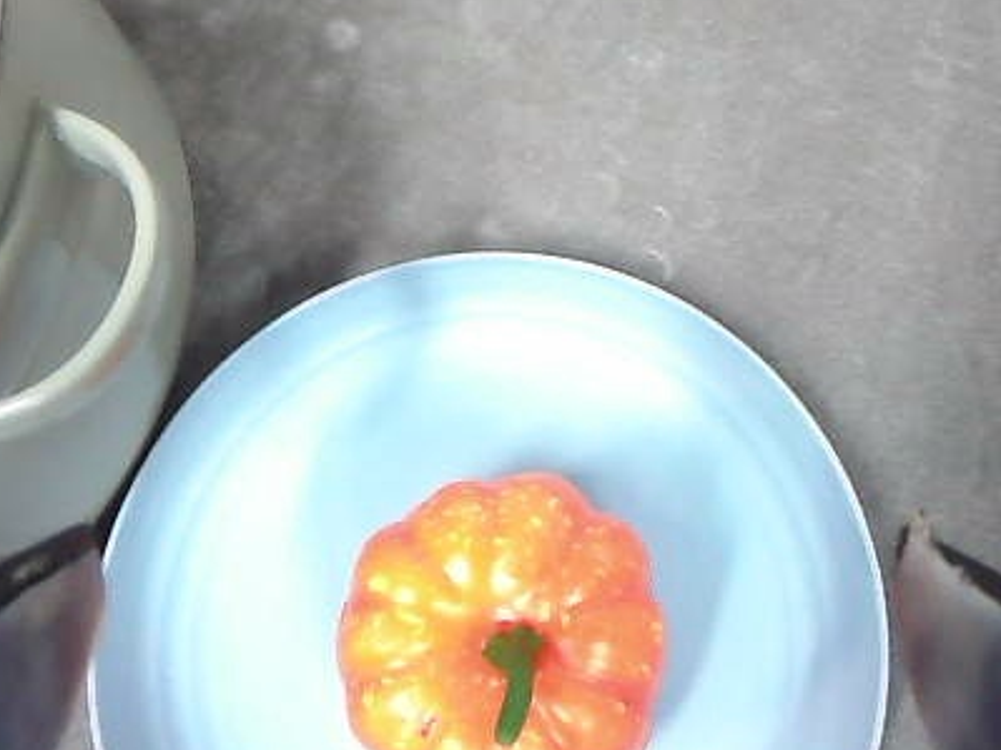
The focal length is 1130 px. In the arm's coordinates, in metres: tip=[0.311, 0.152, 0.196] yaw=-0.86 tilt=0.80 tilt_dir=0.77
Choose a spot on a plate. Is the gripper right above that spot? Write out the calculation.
Plate: at (733, 467)
Where the gripper would land: (524, 689)
Gap right in the picture: about 0.056 m
Gap up in the picture: about 0.065 m
Picture right, in the arm's axes = (cos(yaw), sin(yaw)) = (cos(-0.86), sin(-0.86)) = (0.652, -0.758)
Picture up, in the arm's axes = (-sin(yaw), cos(yaw)) = (0.758, 0.652)
Move = gap right * picture right + gap up * picture up = 0.056 * (0.652, -0.758) + 0.065 * (0.758, 0.652) = (0.086, 0.000) m
Goal = tip + move = (0.311, 0.152) + (0.086, 0.000) = (0.397, 0.152) m
Length of the move = sqrt(0.086^2 + 0.000^2) = 0.086 m
Lined up (within 0.02 m)? 0.086 >= 0.02, so no
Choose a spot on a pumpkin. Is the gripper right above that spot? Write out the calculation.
Pumpkin: at (505, 638)
Where the gripper would land: (524, 689)
Gap right in the picture: about -0.004 m
Gap up in the picture: about 0.010 m
Picture right, in the arm's axes = (cos(yaw), sin(yaw)) = (cos(-0.86), sin(-0.86)) = (0.652, -0.758)
Picture up, in the arm's axes = (-sin(yaw), cos(yaw)) = (0.758, 0.652)
Move = gap right * picture right + gap up * picture up = -0.004 * (0.652, -0.758) + 0.010 * (0.758, 0.652) = (0.005, 0.010) m
Goal = tip + move = (0.311, 0.152) + (0.005, 0.010) = (0.316, 0.162) m
Length of the move = sqrt(0.005^2 + 0.010^2) = 0.011 m
Lined up (within 0.02 m)? 0.011 < 0.02, so yes
